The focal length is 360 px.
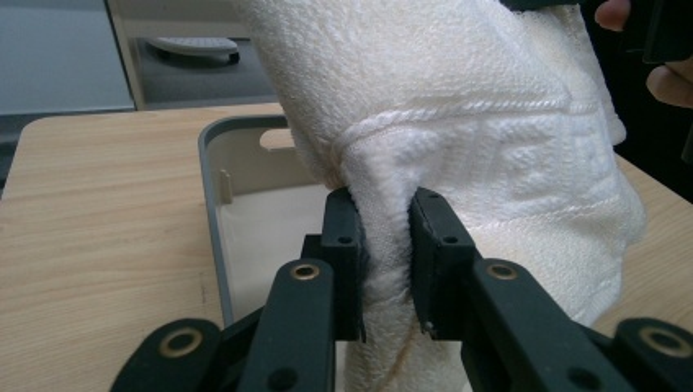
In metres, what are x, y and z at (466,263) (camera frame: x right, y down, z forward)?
(0.025, 0.014, 0.075)

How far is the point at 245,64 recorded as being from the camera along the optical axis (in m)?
1.844

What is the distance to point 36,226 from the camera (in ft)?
0.994

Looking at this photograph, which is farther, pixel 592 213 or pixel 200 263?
pixel 200 263

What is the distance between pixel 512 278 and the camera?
6.7 centimetres

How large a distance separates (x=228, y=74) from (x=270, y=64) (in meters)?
1.832

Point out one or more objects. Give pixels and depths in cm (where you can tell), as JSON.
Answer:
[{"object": "towel", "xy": [458, 147], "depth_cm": 10.4}, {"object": "bin", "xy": [214, 203]}]

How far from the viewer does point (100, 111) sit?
1279 millimetres

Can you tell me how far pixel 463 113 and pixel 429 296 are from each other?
0.182ft

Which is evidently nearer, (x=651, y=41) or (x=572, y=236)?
(x=572, y=236)

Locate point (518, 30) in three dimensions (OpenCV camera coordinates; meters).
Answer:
(0.068, -0.066, 0.139)

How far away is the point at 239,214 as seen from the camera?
347 millimetres

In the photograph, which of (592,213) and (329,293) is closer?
(329,293)

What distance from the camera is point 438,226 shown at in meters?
0.081

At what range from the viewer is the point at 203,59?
1.808 meters

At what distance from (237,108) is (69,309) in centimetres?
31.4

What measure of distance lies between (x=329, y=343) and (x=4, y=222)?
38.1 cm

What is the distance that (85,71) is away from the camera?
1.169 metres
